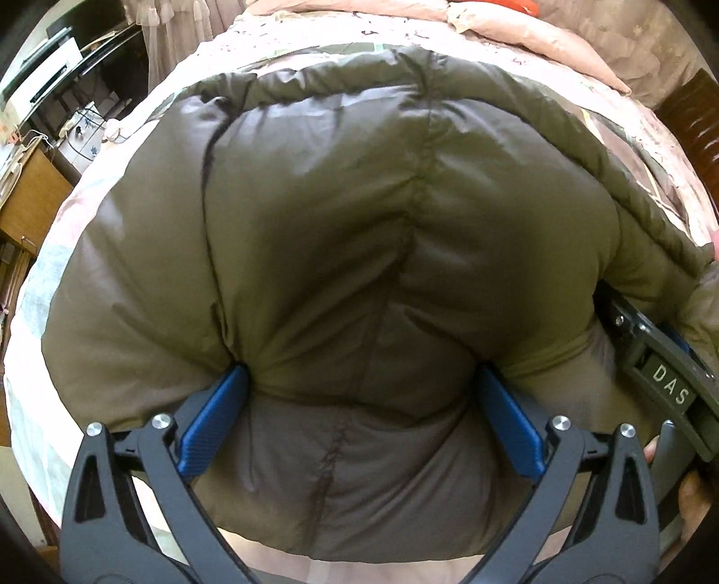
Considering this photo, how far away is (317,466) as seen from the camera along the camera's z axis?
0.299 feet

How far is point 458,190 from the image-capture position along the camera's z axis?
0.267 ft

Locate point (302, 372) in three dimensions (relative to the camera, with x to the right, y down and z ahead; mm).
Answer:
(-21, 32, 98)

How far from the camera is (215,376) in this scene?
104 millimetres

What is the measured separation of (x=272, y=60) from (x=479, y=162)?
0.502 metres

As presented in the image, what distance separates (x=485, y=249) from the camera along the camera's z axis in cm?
8.4

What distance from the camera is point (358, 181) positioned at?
3.21 inches

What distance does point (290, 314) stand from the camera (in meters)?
0.094

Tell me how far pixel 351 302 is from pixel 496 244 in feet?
0.172

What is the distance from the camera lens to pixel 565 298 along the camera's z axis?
0.282 ft

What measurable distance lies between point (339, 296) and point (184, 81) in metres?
0.632

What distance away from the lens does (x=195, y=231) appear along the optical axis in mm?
91

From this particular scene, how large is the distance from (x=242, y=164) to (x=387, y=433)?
0.380 feet

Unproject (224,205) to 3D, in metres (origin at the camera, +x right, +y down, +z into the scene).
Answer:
(-0.050, -0.030, 0.090)

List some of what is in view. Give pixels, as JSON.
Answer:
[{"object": "wooden cabinet", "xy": [32, 197]}]
